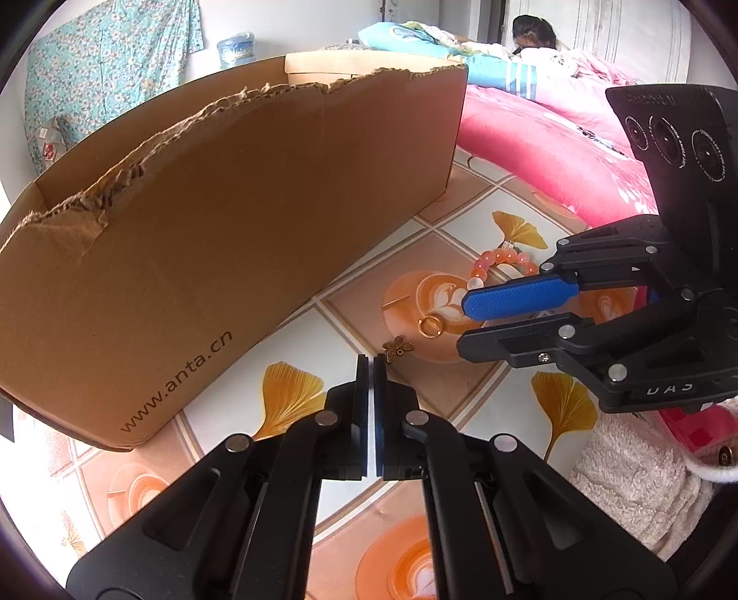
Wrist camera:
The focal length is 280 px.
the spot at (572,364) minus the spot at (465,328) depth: -65mm
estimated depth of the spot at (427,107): 133mm
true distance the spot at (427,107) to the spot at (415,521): 204mm
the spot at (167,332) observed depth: 85mm
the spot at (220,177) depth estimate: 73mm
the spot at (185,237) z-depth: 74mm
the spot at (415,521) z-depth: 88mm
